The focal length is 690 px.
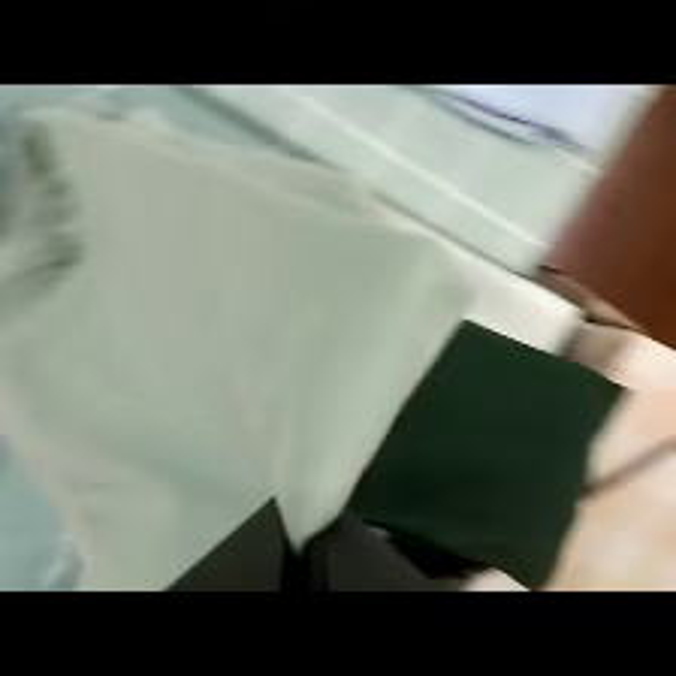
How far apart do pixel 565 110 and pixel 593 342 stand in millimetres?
160

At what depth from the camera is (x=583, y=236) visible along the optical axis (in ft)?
1.57

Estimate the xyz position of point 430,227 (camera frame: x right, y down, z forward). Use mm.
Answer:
(92, -100, 465)

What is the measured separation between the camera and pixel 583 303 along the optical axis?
48.8 centimetres

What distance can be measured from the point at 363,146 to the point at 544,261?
0.15m

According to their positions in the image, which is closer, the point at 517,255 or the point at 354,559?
the point at 354,559

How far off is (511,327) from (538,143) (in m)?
0.12

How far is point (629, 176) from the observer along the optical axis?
18.61 inches

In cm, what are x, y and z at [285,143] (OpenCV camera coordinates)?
(-0.5, -14.9, 44.3)

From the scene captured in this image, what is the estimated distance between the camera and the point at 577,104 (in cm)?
45.9

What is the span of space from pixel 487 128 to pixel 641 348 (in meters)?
0.19

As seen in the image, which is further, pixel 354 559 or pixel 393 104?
pixel 393 104

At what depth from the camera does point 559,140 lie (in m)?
0.46

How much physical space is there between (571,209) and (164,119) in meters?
0.28

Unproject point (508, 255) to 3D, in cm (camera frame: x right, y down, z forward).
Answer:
(14.7, -8.3, 47.4)

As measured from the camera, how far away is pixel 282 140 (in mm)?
443

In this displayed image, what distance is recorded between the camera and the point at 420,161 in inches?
17.94

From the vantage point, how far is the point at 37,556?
48.3 cm

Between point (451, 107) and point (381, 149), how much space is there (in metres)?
0.05

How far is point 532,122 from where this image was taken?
18.05 inches
